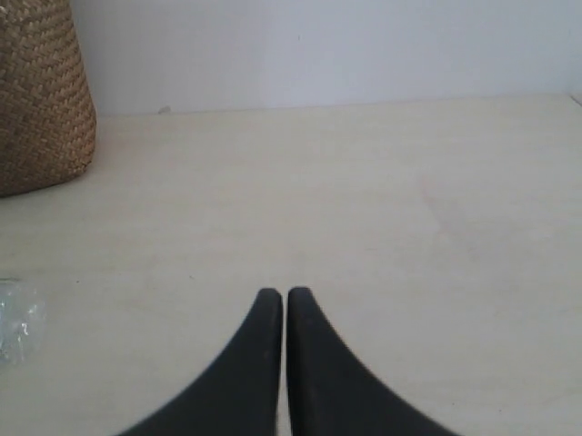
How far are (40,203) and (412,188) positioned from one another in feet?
1.341

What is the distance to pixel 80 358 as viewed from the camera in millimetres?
329

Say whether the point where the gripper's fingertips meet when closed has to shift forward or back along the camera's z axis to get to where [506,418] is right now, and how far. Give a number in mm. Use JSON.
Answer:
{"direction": "forward", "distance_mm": 150}

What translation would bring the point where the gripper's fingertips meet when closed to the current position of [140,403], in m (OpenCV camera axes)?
(-0.097, 0.101, 0.176)

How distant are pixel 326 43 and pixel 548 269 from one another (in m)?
0.392

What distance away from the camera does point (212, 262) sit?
1.329 ft

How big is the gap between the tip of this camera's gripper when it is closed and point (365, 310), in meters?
0.239

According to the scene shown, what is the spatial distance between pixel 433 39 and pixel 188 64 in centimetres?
33.4

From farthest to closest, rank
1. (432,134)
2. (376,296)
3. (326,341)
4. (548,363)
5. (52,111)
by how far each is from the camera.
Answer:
(432,134), (52,111), (376,296), (548,363), (326,341)

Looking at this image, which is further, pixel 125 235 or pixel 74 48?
pixel 74 48

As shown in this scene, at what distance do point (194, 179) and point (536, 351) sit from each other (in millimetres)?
376

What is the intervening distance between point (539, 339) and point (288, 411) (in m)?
0.276

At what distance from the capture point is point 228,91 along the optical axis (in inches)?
25.64

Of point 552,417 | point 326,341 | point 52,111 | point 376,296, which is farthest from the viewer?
point 52,111

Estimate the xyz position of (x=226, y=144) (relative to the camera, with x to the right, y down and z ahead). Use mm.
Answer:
(-82, -75, 594)

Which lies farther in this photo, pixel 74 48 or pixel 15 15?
pixel 74 48

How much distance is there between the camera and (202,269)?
0.398m

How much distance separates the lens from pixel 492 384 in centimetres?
28.9

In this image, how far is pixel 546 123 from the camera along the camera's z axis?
57.9 centimetres

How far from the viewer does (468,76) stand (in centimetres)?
62.7

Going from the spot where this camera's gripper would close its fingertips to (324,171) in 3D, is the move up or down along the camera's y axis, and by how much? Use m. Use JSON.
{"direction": "up", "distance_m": 0.067}

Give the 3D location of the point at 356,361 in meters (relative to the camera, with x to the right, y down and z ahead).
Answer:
(0.012, 0.029, 0.082)

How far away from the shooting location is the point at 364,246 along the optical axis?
0.407 m

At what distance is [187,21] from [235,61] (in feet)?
0.257

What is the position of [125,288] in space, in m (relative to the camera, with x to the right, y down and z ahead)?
(-0.140, 0.074, 0.386)

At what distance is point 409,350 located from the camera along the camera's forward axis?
31.4 centimetres

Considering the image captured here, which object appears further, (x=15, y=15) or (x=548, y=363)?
(x=15, y=15)
